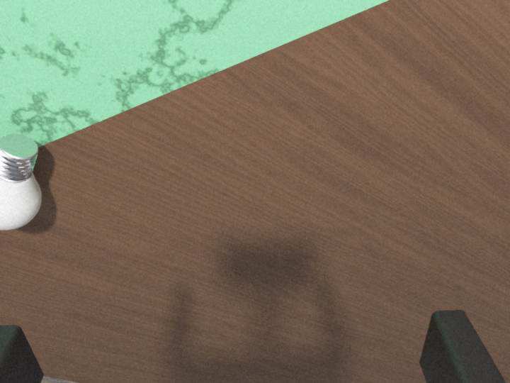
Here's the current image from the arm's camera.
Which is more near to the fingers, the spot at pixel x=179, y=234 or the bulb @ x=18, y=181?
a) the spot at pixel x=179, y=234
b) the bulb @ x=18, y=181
b) the bulb @ x=18, y=181
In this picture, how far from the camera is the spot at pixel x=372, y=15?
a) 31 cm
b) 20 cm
a) 31 cm
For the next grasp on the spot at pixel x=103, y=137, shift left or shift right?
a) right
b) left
b) left
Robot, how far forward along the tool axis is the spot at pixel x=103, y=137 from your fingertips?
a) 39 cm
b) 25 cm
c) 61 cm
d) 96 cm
b) 25 cm
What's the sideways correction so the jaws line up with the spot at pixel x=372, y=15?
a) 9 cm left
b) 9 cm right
b) 9 cm right
